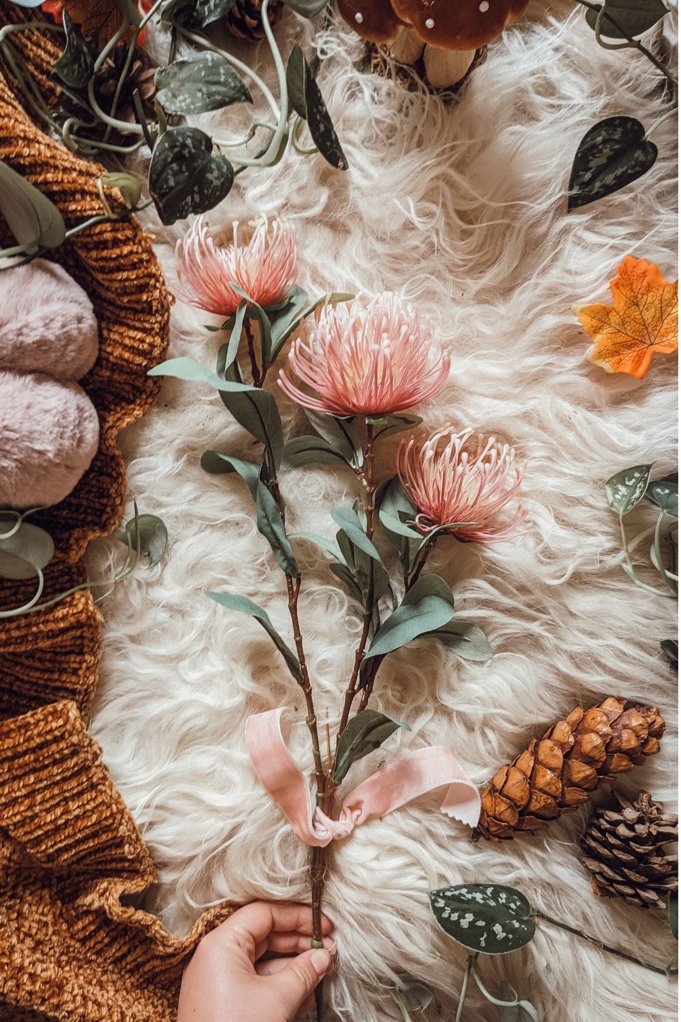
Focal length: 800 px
The pine cone at [567, 766] width in centimetres? Number only.
5
Give me a length estimate for the pink flower head at [367, 358]. I need it in centimetres. Number only.
10
Now find how far the pink velvet ribbon at [364, 793] is from the pine cone at [567, 766]. I need it in centimetres. Number only.
14
Give the true size of the pine cone at [567, 766] along its longest axis. I need it in centimetres. Number only.
15
What depth would a depth sensor at the camera report for the pink flower head at [367, 358] in centimetres? Number only.
50
